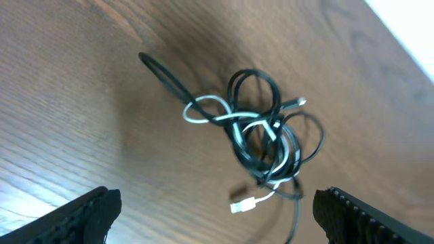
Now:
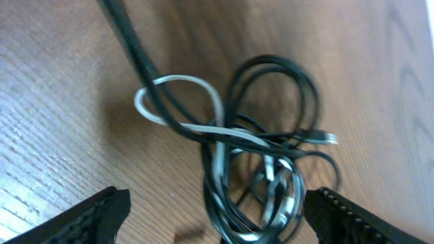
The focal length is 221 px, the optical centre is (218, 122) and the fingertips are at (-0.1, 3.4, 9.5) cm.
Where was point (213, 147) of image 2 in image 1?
[231, 127]
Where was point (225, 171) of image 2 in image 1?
[243, 139]
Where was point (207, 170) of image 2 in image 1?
[233, 141]
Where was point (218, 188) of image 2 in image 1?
[243, 149]
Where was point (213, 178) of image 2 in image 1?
[237, 144]
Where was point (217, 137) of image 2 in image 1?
[231, 121]
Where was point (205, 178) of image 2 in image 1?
[233, 145]
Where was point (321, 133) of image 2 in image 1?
[295, 100]
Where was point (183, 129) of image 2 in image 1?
[213, 120]
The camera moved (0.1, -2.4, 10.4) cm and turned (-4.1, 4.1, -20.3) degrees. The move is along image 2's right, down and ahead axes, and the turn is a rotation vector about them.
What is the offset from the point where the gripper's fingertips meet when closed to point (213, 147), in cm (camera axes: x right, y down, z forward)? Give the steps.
In image 1: (231, 127)
Lens distortion: small
Without the rotation = (231, 127) rotated by (4.1, -4.1, 20.3) degrees = (216, 113)
Parallax in y = 113 − 147 = -34 px
Pixels from centre = 113 − 122 = -9 px
Depth = (focal length × move down − pixels from centre × move ahead) / parallax = (221 × (-2.4) − (-9) × 10.4) / (-34) = (-530.4 − (-93.6)) / (-34) = -436.8 / (-34) = 12.8 cm
Right of the camera = (x − centre x) × depth / focal length = (213 − 218) × 12.8 / 221 = -0.3 cm
Down from the camera = (y − centre y) × depth / focal length = (147 − 122) × 12.8 / 221 = 1.4 cm
From the fingertips = (right, down, depth) − fingertips = (-0.3, 1.4, 12.8) − (-0.1, 3.4, 9.5) = (-0.2, -2.0, 3.3) cm
Would the fingertips close on that exact spot? no
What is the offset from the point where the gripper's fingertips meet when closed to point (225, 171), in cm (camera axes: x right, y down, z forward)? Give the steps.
In image 1: (243, 139)
Lens distortion: small
Without the rotation = (243, 139) rotated by (4.1, -4.1, 20.3) degrees = (223, 128)
Parallax in y = 128 − 171 = -43 px
Pixels from centre = 128 − 122 = 6 px
Depth = (focal length × move down − pixels from centre × move ahead) / parallax = (221 × (-2.4) − 6 × 10.4) / (-43) = (-530.4 − 62.4) / (-43) = -592.8 / (-43) = 13.8 cm
Right of the camera = (x − centre x) × depth / focal length = (225 − 218) × 13.8 / 221 = 0.4 cm
Down from the camera = (y − centre y) × depth / focal length = (171 − 122) × 13.8 / 221 = 3.1 cm
From the fingertips = (right, down, depth) − fingertips = (0.4, 3.1, 13.8) − (-0.1, 3.4, 9.5) = (0.5, -0.3, 4.3) cm
Would the fingertips close on that exact spot? no
